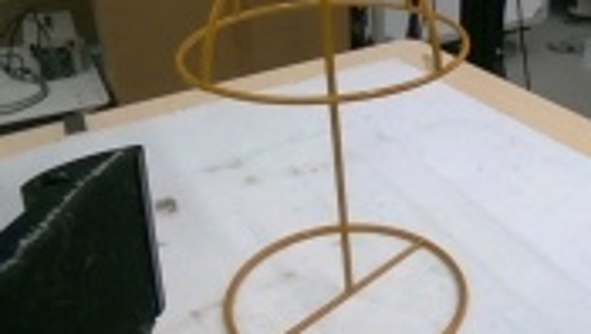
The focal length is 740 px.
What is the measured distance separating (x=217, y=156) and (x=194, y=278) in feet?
0.59

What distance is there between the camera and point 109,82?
2.29 meters

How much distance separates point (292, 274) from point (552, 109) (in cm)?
35.2

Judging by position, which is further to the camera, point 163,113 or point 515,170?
point 163,113

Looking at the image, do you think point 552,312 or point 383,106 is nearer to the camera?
point 552,312

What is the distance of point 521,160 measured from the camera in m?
0.62

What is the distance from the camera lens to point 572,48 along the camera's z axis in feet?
8.78

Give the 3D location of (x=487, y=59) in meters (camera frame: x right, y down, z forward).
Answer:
(0.463, -0.260, 1.712)

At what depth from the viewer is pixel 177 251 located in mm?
558

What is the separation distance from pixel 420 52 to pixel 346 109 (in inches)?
9.15

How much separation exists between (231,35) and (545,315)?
6.203 ft

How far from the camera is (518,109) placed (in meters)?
0.72

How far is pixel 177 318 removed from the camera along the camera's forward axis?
0.49 m

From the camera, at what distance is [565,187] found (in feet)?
1.90

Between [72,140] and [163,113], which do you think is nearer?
[72,140]

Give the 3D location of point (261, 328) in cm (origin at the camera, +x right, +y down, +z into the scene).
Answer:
(-1.9, 10.0, 46.9)

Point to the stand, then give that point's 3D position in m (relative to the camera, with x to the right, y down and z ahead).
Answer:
[339,167], at (0.028, 0.000, 0.444)

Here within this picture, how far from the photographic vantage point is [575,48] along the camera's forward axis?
2674 mm
